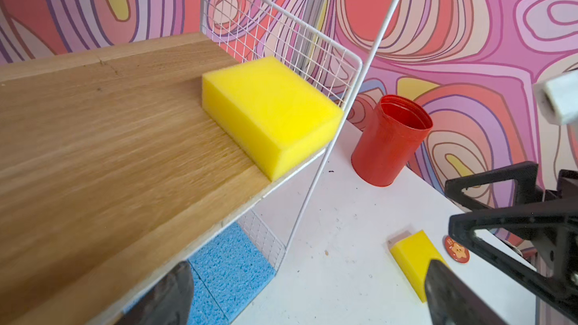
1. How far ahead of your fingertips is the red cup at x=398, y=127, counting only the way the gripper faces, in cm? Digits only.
36.9
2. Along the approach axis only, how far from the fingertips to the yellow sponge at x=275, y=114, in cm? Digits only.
10.9
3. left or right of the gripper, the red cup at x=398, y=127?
right
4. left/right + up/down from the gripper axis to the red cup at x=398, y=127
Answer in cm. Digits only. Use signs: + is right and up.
(16.7, -13.5)
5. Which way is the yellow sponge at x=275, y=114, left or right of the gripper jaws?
left
